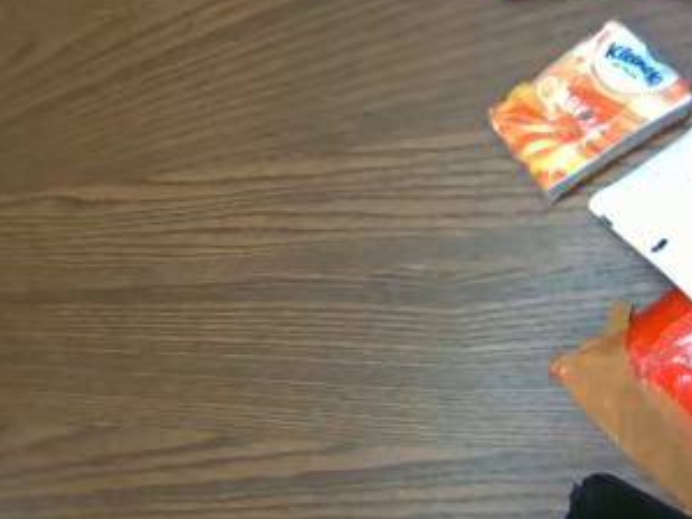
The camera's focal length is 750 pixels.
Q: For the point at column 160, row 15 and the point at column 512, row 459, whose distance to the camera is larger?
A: The point at column 160, row 15
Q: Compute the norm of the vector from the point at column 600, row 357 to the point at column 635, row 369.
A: About 1.6 centimeters
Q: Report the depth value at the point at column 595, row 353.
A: About 36.3 centimeters
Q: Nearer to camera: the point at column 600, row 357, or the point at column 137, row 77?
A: The point at column 600, row 357
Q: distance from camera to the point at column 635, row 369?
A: About 34.9 centimeters
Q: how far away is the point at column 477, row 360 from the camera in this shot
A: About 39.8 centimeters
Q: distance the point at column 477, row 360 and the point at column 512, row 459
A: About 5.0 centimeters
